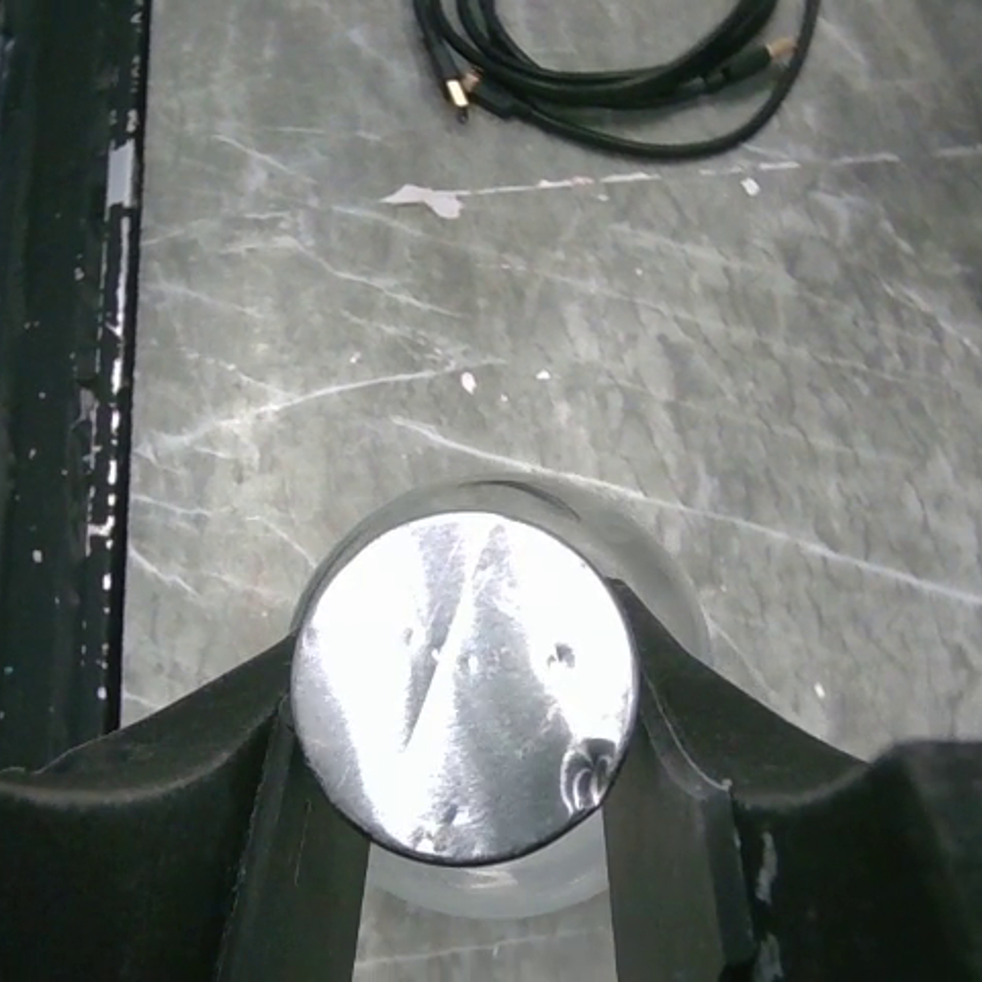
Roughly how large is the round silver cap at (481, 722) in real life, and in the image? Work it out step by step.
Actual span ≈ 3.3 cm
Opposite edges: (386, 532), (542, 843)
Apparent span = √((542 − 386)² + (843 − 532)²) = 348 px
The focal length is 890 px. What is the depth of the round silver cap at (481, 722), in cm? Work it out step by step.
Distance from the camera = focal length × actual span / apparent span = 890 × 3.3 / 348 = 8.4 cm
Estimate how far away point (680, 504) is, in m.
0.331
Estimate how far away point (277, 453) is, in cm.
34.3
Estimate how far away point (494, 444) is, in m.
0.340
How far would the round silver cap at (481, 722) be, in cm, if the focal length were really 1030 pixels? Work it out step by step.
Distance from the camera = focal length × actual span / apparent span = 1030 × 3.3 / 348 = 9.8 cm
